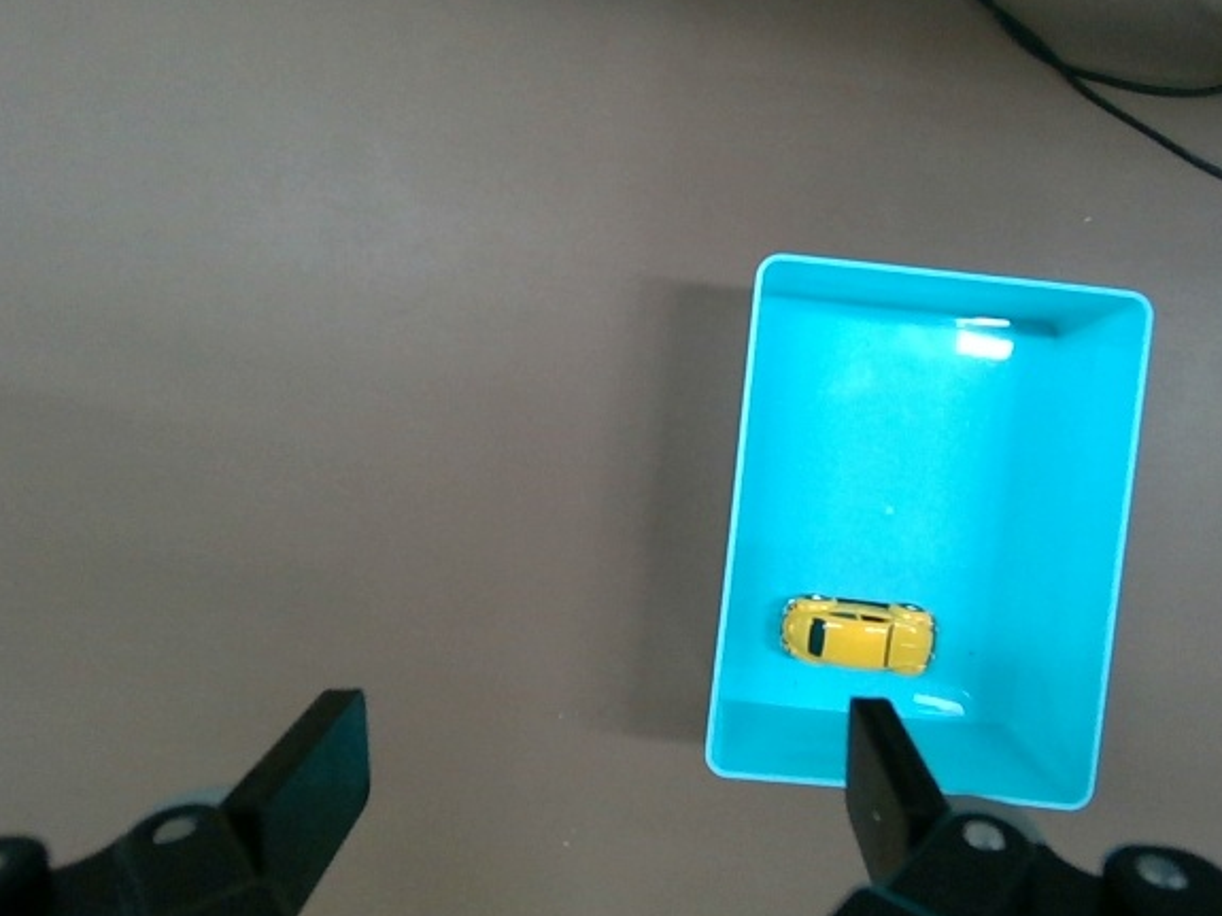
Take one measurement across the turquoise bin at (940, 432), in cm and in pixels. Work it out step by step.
True size ≈ 24.8 cm
Edges: (733, 512), (1124, 554)
Apparent size = √((1124 − 733)² + (554 − 512)²) = 393 px
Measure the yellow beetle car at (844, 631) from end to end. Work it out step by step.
True size ≈ 10.6 cm
Edges: (784, 624), (933, 642)
Apparent size = √((933 − 784)² + (642 − 624)²) = 150 px
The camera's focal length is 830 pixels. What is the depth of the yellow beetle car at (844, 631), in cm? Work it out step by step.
Depth = focal length × true size / apparent size = 830 × 10.6 / 150 = 58.7 cm
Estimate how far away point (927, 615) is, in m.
0.585
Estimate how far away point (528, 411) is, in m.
0.596
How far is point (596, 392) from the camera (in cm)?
59.5
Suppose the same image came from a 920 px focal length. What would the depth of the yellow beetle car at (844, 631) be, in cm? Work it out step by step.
Depth = focal length × true size / apparent size = 920 × 10.6 / 150 = 65.0 cm
